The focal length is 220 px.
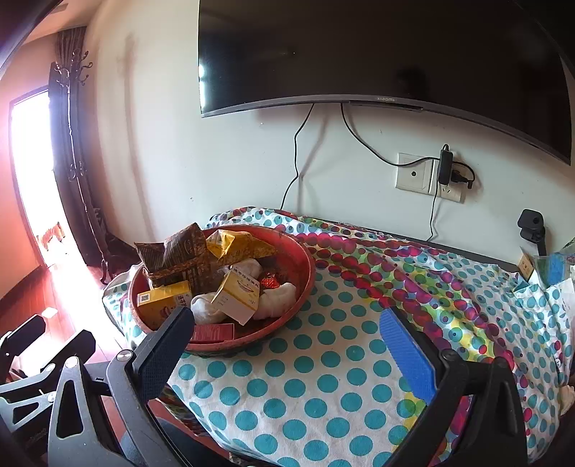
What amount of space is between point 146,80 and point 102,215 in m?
1.64

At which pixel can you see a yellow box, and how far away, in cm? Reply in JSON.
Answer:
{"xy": [164, 298], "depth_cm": 26.9}

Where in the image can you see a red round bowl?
(306, 266)

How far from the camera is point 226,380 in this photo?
0.717ft

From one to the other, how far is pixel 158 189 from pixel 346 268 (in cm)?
98.1

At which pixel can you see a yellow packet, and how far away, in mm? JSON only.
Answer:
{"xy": [241, 244], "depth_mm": 371}

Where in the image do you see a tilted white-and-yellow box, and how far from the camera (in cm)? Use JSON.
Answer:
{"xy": [239, 293], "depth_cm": 26.3}

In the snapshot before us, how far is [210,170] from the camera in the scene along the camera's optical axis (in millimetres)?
721

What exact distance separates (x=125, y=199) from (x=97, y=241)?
359mm

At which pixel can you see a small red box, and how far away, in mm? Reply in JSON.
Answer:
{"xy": [212, 332], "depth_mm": 247}

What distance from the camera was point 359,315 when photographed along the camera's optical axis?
0.30m

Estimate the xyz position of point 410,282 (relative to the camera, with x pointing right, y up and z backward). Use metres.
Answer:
(0.217, -0.067, -0.340)

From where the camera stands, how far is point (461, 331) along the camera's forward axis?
0.23m

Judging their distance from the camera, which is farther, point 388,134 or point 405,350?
point 388,134

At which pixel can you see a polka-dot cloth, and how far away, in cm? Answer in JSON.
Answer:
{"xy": [323, 370], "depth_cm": 22.9}

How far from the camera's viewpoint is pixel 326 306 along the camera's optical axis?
1.058 feet

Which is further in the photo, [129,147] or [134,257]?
[134,257]

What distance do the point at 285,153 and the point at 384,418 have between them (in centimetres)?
59.9

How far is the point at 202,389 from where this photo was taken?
204 millimetres

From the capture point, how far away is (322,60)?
1.037ft

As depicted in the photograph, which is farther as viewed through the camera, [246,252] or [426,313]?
[246,252]

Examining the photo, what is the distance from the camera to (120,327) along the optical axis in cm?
45.1

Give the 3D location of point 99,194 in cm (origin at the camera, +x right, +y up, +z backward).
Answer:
(-185.6, 49.2, -156.6)
